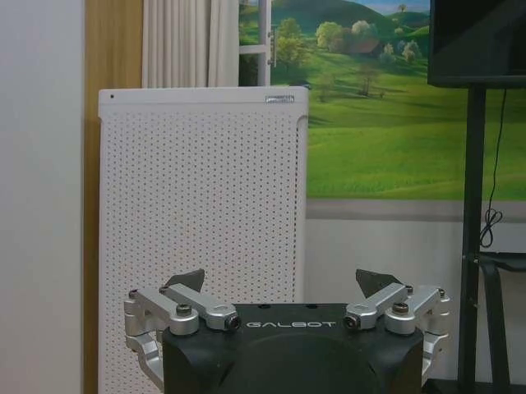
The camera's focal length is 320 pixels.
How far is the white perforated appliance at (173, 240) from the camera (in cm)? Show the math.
Actual span ≈ 53.1 cm
Edge pixels: (100, 240), (303, 240)
Span in pixels = 303 − 100 = 203 px
Depth = focal length × actual span ÷ span in pixels = 320 × 53.1 ÷ 203 = 83.7 cm
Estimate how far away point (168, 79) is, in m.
1.199
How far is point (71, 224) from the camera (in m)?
0.894
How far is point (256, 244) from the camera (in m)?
0.808
